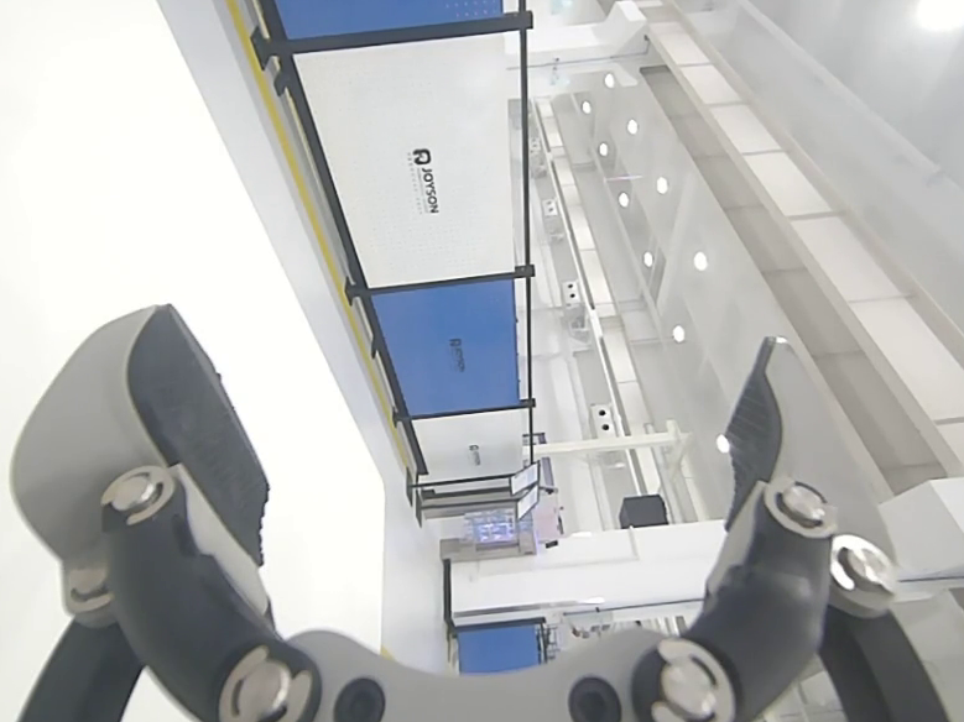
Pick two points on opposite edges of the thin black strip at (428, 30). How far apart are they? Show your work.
True span ~ 99.0 cm
Edges: (271, 49), (532, 19)
Apparent span = sqrt((532 - 271)**2 + (49 - 19)**2) = 263 px
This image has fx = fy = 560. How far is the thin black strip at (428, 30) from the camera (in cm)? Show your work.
Distance = focal length * true span / apparent span = 560 * 99.0 / 263 = 210.8 cm
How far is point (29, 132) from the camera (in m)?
0.27
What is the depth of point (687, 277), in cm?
553.4
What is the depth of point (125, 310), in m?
0.33
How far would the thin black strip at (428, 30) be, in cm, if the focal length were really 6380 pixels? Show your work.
Distance = focal length * true span / apparent span = 6380 * 99.0 / 263 = 2401.6 cm
